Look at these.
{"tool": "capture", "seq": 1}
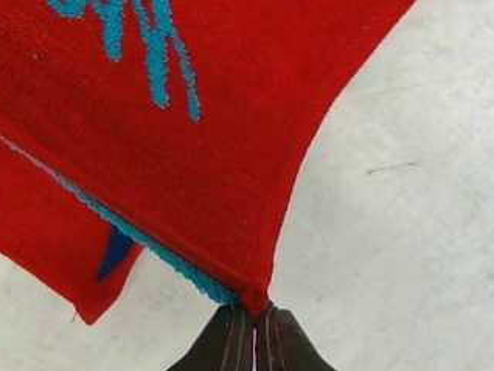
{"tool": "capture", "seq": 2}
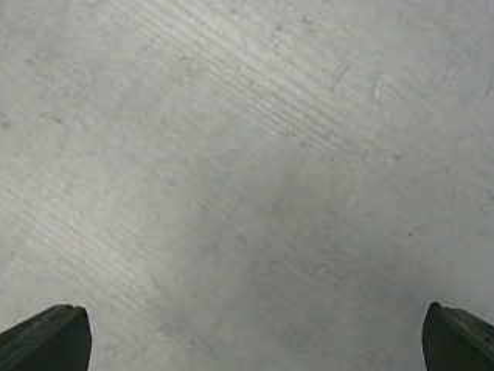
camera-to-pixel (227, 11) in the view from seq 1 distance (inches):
7.3
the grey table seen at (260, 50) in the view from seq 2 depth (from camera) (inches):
8.9
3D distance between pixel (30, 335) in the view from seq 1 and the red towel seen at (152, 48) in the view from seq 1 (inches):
5.1
